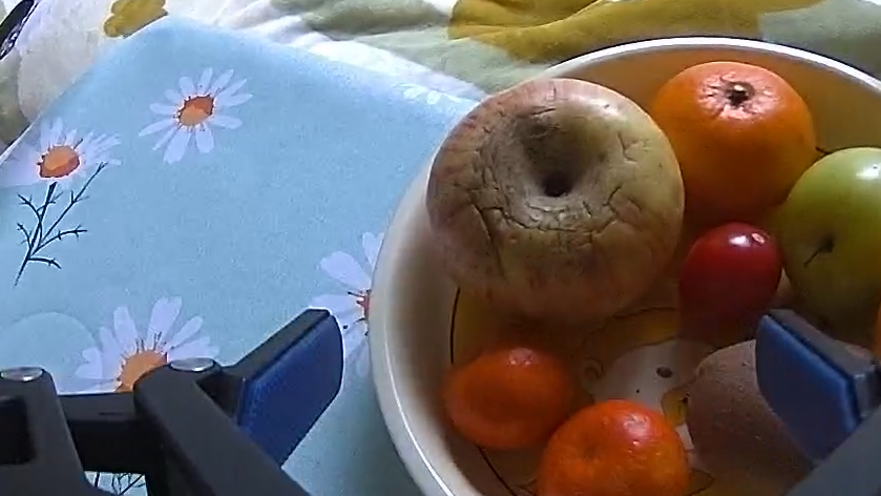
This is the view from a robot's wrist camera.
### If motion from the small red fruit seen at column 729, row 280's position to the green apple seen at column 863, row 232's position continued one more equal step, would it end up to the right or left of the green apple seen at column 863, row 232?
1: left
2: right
2

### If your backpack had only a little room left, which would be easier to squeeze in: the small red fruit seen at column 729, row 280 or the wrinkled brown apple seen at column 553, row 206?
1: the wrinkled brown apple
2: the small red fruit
2

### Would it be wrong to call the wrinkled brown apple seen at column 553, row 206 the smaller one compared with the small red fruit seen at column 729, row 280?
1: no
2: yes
2

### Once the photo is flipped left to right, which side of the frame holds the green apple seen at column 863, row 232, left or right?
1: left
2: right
1

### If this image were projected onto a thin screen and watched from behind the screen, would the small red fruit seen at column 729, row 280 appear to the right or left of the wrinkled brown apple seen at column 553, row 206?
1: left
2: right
1

